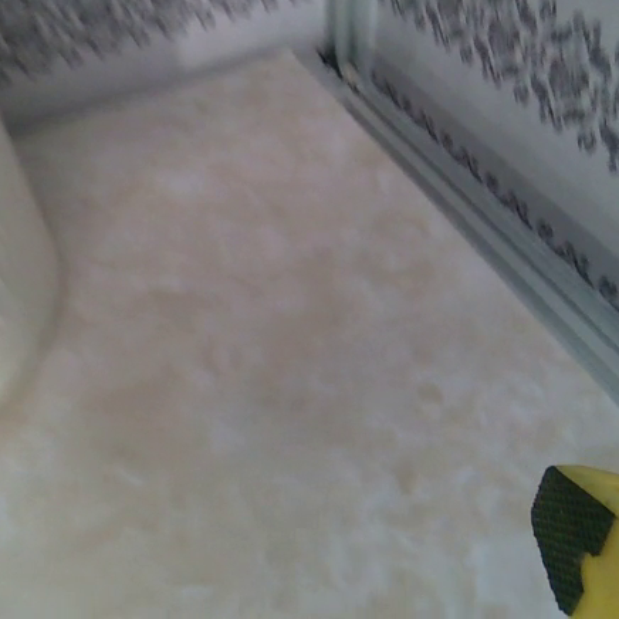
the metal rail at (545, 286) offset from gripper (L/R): right by 0.18 m
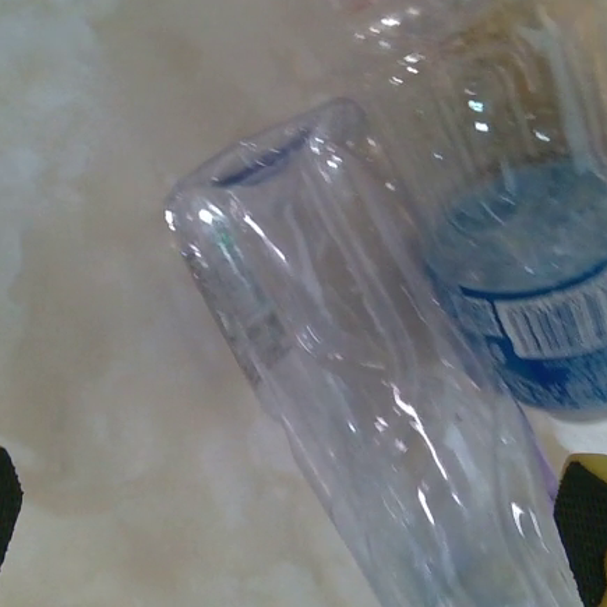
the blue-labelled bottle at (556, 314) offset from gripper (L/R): right by 0.06 m
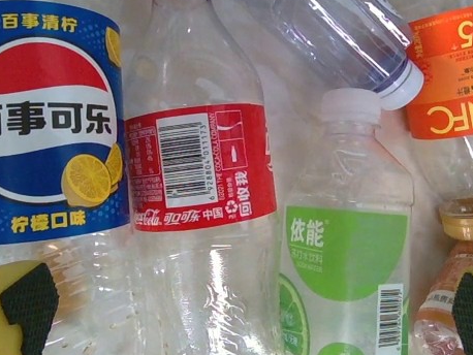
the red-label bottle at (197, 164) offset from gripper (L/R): left by 0.02 m
